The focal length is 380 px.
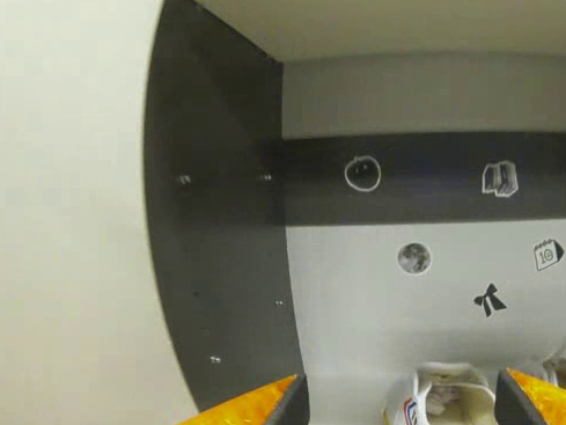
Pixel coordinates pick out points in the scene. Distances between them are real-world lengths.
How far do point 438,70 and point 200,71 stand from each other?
277 millimetres

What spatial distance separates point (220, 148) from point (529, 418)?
0.296m

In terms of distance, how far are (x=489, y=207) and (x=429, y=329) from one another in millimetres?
184

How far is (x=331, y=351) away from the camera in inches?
17.62

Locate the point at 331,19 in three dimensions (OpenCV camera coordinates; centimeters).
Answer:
(3.2, -21.4, 31.9)

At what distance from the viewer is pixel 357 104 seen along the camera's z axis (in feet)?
1.356

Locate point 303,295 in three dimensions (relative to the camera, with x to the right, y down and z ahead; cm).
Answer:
(2.2, 11.7, 45.3)

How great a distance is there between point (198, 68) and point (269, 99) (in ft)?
0.499

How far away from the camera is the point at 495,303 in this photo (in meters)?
0.374

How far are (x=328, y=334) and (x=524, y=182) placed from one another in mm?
323

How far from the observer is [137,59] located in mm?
194

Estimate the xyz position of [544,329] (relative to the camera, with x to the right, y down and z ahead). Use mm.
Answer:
(313, 172, 354)

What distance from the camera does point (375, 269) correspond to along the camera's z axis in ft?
1.378

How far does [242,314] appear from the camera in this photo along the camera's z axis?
1.097 ft

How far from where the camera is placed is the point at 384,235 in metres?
0.413

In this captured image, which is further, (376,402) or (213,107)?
(376,402)

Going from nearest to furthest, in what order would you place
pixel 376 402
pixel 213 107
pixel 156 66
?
pixel 156 66
pixel 213 107
pixel 376 402

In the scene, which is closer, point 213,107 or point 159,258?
point 159,258

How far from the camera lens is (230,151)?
0.329m

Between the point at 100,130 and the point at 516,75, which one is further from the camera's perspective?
the point at 516,75

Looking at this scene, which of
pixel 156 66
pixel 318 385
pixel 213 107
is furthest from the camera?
pixel 318 385

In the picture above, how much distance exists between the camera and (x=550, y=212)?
0.345m

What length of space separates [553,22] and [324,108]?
11.09 inches
